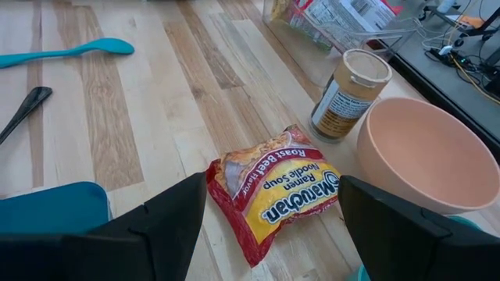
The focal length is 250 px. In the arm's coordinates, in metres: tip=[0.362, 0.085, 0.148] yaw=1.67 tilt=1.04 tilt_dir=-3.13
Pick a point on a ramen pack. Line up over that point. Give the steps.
Ramen pack: pixel (273, 179)
Where the gripper would land: (233, 269)
Offset right in the picture: about 0.028 m
Offset up in the picture: about 0.067 m
Picture right, in the arm's axes = (cos(yaw), sin(yaw)) = (cos(1.67), sin(1.67)) = (-0.099, 0.995)
Picture up, in the arm's axes = (-sin(yaw), cos(yaw)) = (-0.995, -0.099)
Move = offset right * picture right + offset up * picture up = 0.028 * (-0.099, 0.995) + 0.067 * (-0.995, -0.099) = (-0.069, 0.021) m
New position = tip + move = (0.362, 0.085) + (-0.069, 0.021) = (0.293, 0.106) m
Length of the move = sqrt((-0.069)^2 + 0.021^2) = 0.072 m
Lined up before moving (within 0.02 m)? 0.072 >= 0.02, so no
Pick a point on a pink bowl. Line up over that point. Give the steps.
Pink bowl: pixel (427, 161)
Where the gripper would land: (233, 269)
Offset right in the picture: about 0.246 m
Offset up in the picture: about 0.134 m
Picture right, in the arm's axes = (cos(yaw), sin(yaw)) = (cos(1.67), sin(1.67)) = (-0.099, 0.995)
Picture up, in the arm's axes = (-sin(yaw), cos(yaw)) = (-0.995, -0.099)
Move = offset right * picture right + offset up * picture up = 0.246 * (-0.099, 0.995) + 0.134 * (-0.995, -0.099) = (-0.158, 0.232) m
New position = tip + move = (0.362, 0.085) + (-0.158, 0.232) = (0.204, 0.317) m
Length of the move = sqrt((-0.158)^2 + 0.232^2) = 0.281 m
Lined up before moving (within 0.02 m)? 0.281 >= 0.02, so no
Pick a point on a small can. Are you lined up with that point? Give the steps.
Small can: pixel (362, 76)
Where the gripper would land: (233, 269)
Offset right in the picture: about 0.114 m
Offset up in the picture: about 0.166 m
Picture right, in the arm's axes = (cos(yaw), sin(yaw)) = (cos(1.67), sin(1.67)) = (-0.099, 0.995)
Picture up, in the arm's axes = (-sin(yaw), cos(yaw)) = (-0.995, -0.099)
Move = offset right * picture right + offset up * picture up = 0.114 * (-0.099, 0.995) + 0.166 * (-0.995, -0.099) = (-0.176, 0.097) m
New position = tip + move = (0.362, 0.085) + (-0.176, 0.097) = (0.186, 0.182) m
Length of the move = sqrt((-0.176)^2 + 0.097^2) = 0.201 m
Lined up (within 0.02 m)? 0.201 >= 0.02, so no
